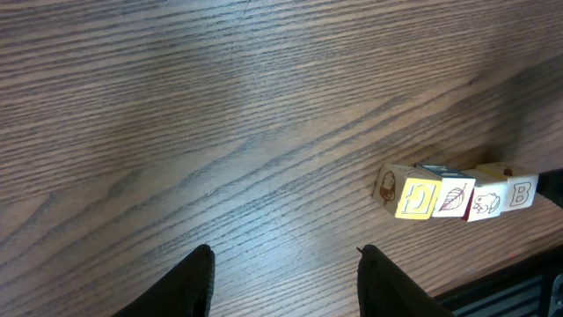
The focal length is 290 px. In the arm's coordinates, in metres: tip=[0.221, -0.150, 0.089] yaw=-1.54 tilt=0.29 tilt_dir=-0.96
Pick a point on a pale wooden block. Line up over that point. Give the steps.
Pale wooden block: pixel (521, 179)
Going straight down, the gripper lands at: (244, 165)
Gap right in the image: about 0.205 m
Gap up in the image: about -0.014 m
Image right, in the arm's axes = (cos(yaw), sin(yaw)) = (cos(-1.54), sin(-1.54)) = (0.031, -1.000)
Image up, in the arm's axes = (-sin(yaw), cos(yaw)) = (1.000, 0.031)
Move = gap right * image right + gap up * image up = 0.205 * (0.031, -1.000) + (-0.014) * (1.000, 0.031) = (-0.008, -0.205) m
New position = tip + move = (0.221, -0.150) + (-0.008, -0.205) = (0.213, -0.355) m
Length of the move = sqrt((-0.008)^2 + (-0.205)^2) = 0.205 m
Already lined up (within 0.02 m)? 0.205 >= 0.02, so no
